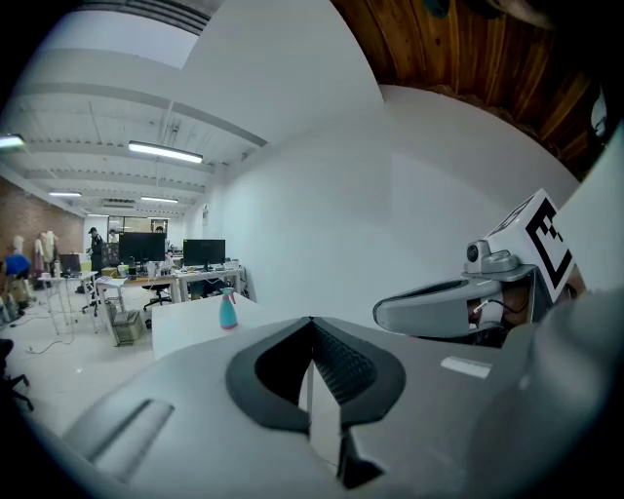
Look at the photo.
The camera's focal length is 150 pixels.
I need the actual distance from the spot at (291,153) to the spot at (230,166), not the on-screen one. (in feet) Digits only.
6.2

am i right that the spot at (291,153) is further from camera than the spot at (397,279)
yes

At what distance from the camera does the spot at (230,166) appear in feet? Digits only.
8.7

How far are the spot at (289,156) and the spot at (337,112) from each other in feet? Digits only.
2.5

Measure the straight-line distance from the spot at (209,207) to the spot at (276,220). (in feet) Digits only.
7.1

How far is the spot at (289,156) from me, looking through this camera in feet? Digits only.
5.3

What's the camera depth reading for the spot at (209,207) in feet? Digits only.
9.2

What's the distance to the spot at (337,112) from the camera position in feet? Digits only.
3.8

